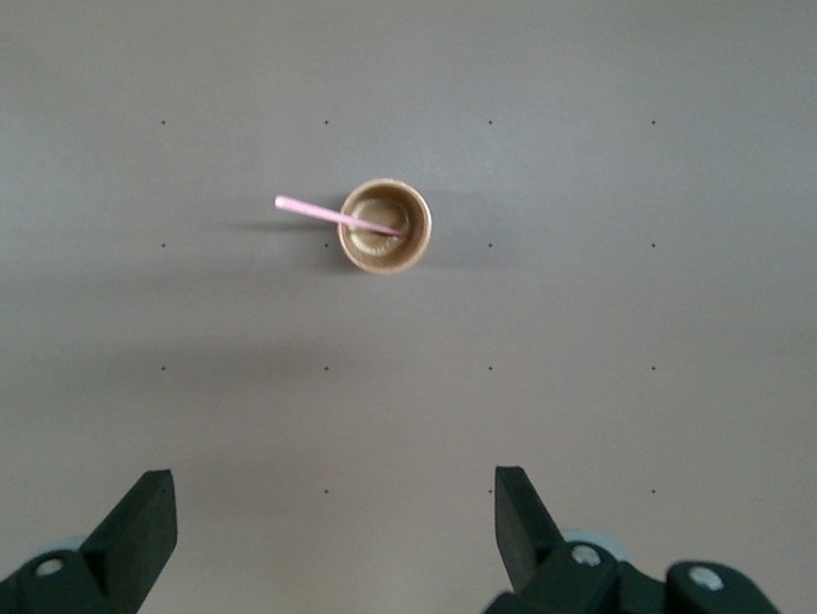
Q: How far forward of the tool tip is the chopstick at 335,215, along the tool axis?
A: 31.9 cm
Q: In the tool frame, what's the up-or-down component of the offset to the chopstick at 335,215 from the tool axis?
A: 7.8 cm up
